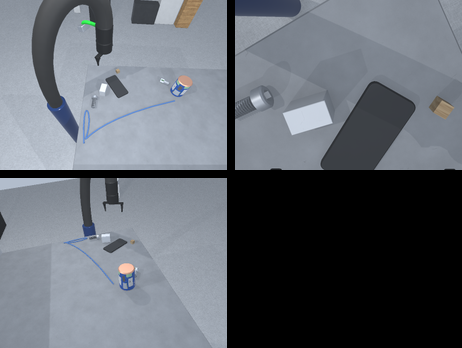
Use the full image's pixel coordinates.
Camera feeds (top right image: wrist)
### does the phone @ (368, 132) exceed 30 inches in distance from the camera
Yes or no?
No

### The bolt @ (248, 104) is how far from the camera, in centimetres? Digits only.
30.7

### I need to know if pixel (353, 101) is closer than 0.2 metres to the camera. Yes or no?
No

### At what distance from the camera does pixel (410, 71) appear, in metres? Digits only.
0.320

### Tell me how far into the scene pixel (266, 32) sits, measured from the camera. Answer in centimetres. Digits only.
100.4

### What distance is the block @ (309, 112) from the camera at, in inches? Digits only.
11.4

